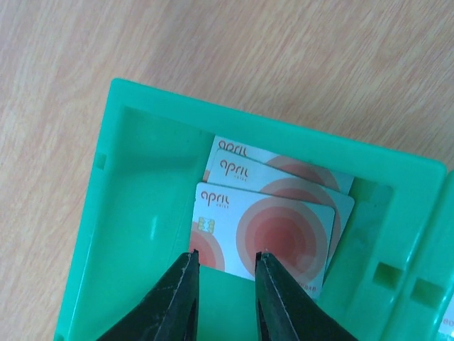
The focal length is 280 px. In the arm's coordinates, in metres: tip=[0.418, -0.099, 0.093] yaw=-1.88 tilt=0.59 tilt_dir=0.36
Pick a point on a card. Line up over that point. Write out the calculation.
Card: pixel (237, 223)
Going straight down, the gripper lands at: (276, 225)
Error right in the image ≈ -0.024 m
Error up in the image ≈ 0.000 m
Image right, in the arm's axes = (cos(yaw), sin(yaw)) = (cos(-1.88), sin(-1.88)) = (-0.304, -0.953)
Image up, in the arm's axes = (-sin(yaw), cos(yaw)) = (0.953, -0.304)
Move = error right * image right + error up * image up = -0.024 * (-0.304, -0.953) + 0.000 * (0.953, -0.304) = (0.007, 0.023) m
Goal = tip + move = (0.418, -0.099) + (0.007, 0.023) = (0.425, -0.076) m
Length of the move = sqrt(0.007^2 + 0.023^2) = 0.024 m
Lined up already (within 0.02 m)? 0.024 >= 0.02, so no
